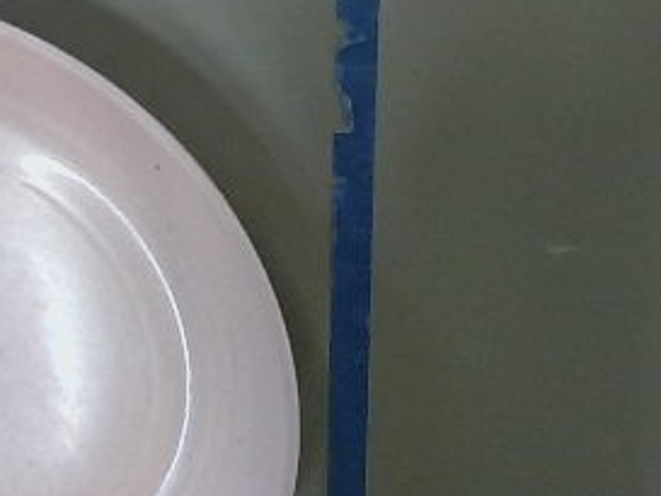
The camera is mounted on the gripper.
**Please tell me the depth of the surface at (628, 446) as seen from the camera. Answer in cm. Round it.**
29

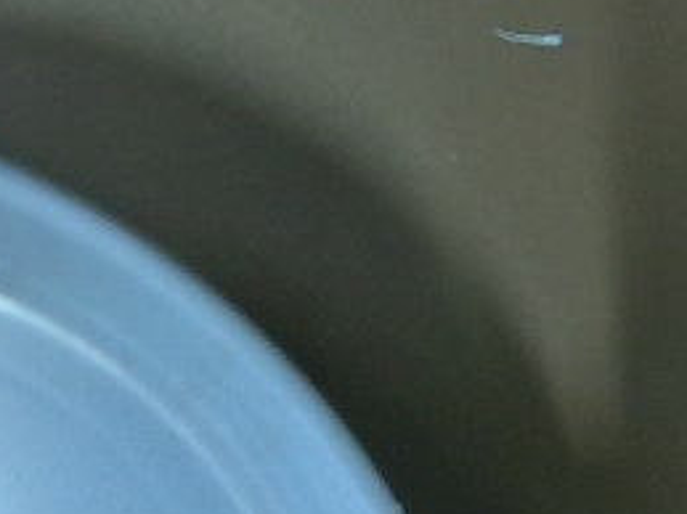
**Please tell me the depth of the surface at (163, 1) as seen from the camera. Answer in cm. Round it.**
16

